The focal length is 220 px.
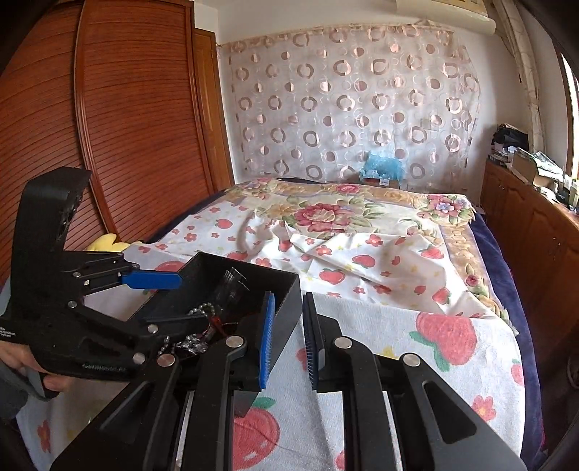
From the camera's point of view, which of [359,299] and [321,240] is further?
[321,240]

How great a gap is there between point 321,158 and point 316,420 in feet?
6.555

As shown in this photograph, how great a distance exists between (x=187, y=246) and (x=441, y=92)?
2022 millimetres

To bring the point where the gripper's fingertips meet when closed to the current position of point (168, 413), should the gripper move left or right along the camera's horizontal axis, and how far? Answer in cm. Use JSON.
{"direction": "left", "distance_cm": 3.7}

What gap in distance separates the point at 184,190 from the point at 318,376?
1.247m

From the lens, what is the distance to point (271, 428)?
0.130m

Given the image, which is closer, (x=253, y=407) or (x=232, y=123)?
(x=253, y=407)

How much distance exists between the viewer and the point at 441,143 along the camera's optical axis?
1363mm

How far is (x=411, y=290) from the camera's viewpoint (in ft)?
1.733

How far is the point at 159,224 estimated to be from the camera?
985 millimetres

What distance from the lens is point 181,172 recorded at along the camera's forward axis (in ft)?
3.502

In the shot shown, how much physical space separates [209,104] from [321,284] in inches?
78.82

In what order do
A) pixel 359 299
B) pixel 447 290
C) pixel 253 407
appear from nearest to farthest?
1. pixel 253 407
2. pixel 447 290
3. pixel 359 299

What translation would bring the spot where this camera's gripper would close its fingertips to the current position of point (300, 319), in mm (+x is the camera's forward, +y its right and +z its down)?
(93, 11, 41)

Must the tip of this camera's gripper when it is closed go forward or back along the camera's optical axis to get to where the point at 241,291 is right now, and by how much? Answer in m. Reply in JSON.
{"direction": "forward", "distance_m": 0.106}

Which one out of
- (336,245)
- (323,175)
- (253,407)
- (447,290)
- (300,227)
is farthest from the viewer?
(323,175)

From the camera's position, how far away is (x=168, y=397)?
4.9cm

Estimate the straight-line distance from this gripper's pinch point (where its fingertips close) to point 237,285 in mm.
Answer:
121

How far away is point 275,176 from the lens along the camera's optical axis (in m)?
2.152

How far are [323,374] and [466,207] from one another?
4.034ft

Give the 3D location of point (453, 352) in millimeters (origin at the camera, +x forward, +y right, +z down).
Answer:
(153, 161, 105)

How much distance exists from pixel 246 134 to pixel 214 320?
2159 mm

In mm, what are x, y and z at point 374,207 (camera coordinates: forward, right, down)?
(1027, 421, -179)

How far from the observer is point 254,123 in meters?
1.912

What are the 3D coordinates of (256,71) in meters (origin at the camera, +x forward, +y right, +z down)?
(1.594, -0.297, -1.605)

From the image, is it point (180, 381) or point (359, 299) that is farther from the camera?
point (359, 299)

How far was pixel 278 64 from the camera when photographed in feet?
4.934
